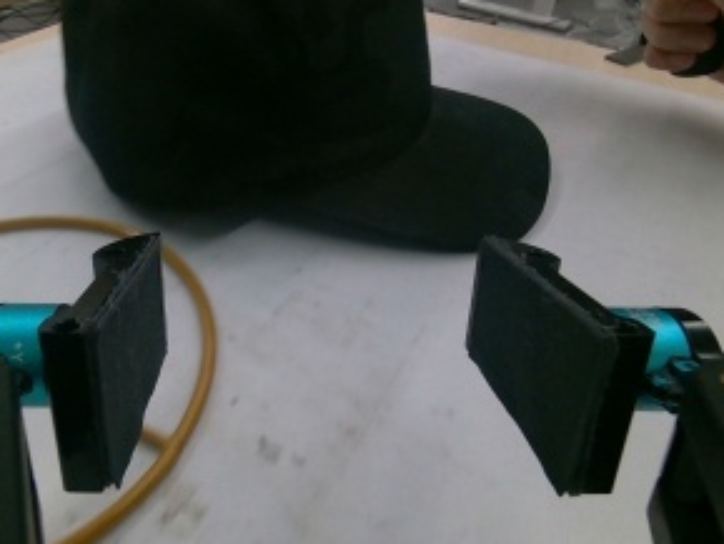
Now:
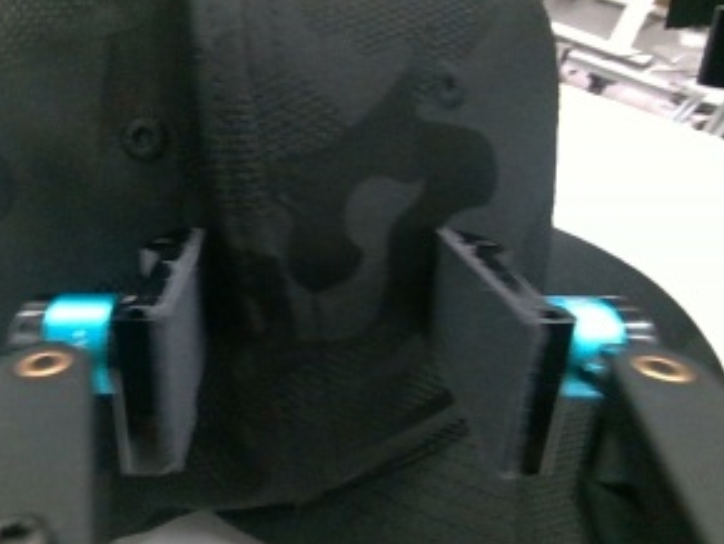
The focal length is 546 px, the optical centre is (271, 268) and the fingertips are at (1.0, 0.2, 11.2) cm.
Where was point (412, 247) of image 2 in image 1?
[342, 52]
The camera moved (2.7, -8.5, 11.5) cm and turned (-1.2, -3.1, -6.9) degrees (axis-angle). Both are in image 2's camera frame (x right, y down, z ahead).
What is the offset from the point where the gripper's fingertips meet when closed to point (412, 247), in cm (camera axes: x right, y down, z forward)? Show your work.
In image 1: (342, 52)
Lens distortion: small
Without the rotation = (342, 52) rotated by (1.2, 3.1, 6.9) degrees = (400, 49)
Parallax in y = 49 - 247 = -198 px
Pixels from centre = 49 - 268 = -219 px
Depth = (focal length × move down - pixels from centre × move ahead) / parallax = (546 × (-8.5) - (-219) × 11.5) / (-198) = (-4641 - (-2518.5)) / (-198) = -2122.5 / (-198) = 10.7 cm
Right of the camera = (x - centre x) × depth / focal length = (412 - 271) × 10.7 / 546 = 2.8 cm
Down from the camera = (y - centre y) × depth / focal length = (247 - 268) × 10.7 / 546 = -0.4 cm
Offset = (right, down, depth) - fingertips = (2.8, -0.4, 10.7) - (1.0, 0.2, 11.2) = (1.8, -0.6, -0.5) cm
Would closing now pinch that exact spot? yes
